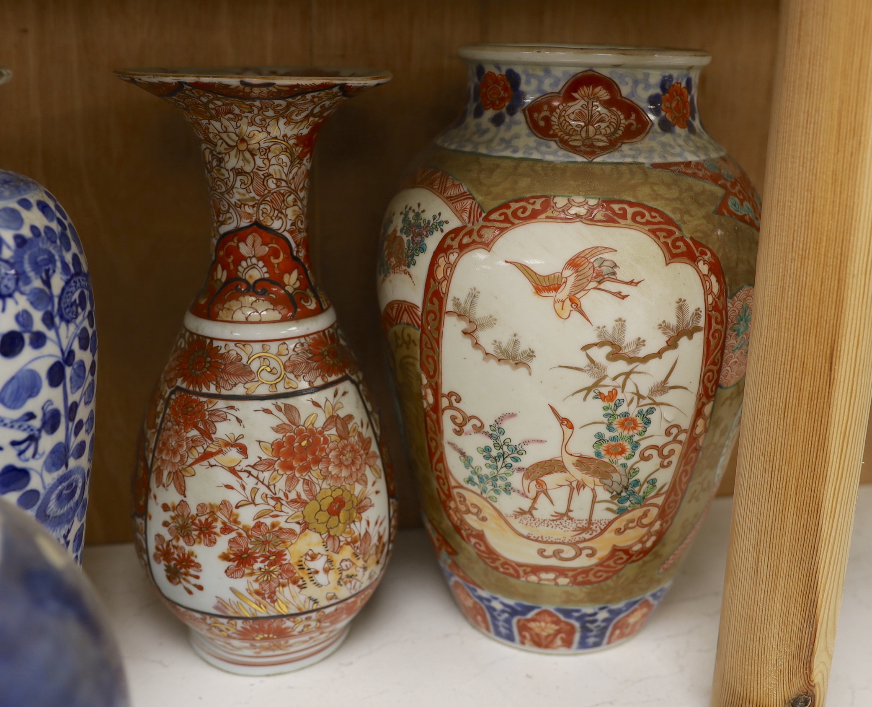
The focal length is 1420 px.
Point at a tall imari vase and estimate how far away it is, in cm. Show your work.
Location: (261, 399)
Edge pixels: (257, 67), (266, 674)
Size in pixels = √((266 − 257)² + (674 − 67)²) = 607 px
Physical size ≈ 30.6 cm
Depth = focal length × physical size / size in pixels = 1420 × 30.6 / 607 = 71.6 cm
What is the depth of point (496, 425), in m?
0.704
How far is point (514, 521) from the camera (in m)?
0.730
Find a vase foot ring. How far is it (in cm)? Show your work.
Location: (261, 661)
Edge pixels: (197, 653), (333, 652)
Size in pixels = √((333 − 197)² + (653 − 652)²) = 136 px
Physical size ≈ 7.3 cm
Depth = focal length × physical size / size in pixels = 1420 × 7.3 / 136 = 76.2 cm
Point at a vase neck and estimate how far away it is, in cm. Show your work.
Location: (580, 108)
Edge pixels: (467, 103), (697, 116)
Size in pixels = √((697 − 467)² + (116 − 103)²) = 230 px
Physical size ≈ 11.5 cm
Depth = focal length × physical size / size in pixels = 1420 × 11.5 / 230 = 71.0 cm
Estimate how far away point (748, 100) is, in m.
0.855
